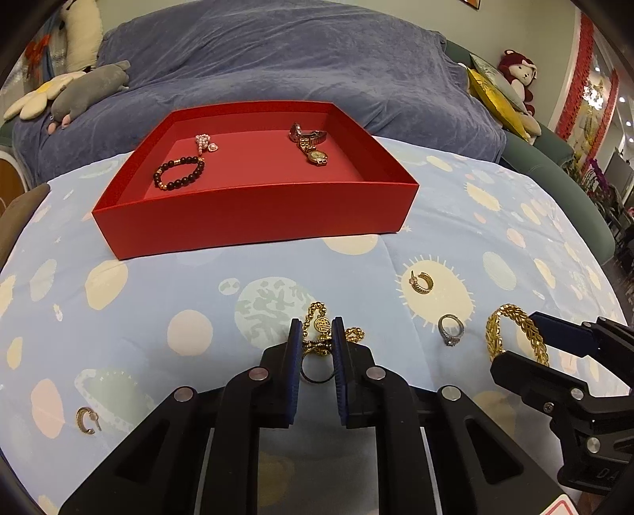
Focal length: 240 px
Question: Estimate how far from the lens point <477, 371> is. Reply in plain English.
Answer: The depth is 12.9cm.

Question: closest to cam between point <172, 185> and point <360, 180>? Reply in plain English.
Answer: It's point <172, 185>.

Question: what is distance of point <383, 193> to the camera
Reply in plain English.
Answer: I'd say 16.4cm.

Question: Work out which of point <123, 319> and point <422, 412> is closer to the camera. Reply in plain English.
Answer: It looks like point <422, 412> is nearer.

Question: Could you tell me how far apart point <360, 180> and point <172, 185> really are? Reply in plain English.
Answer: roughly 19.7cm

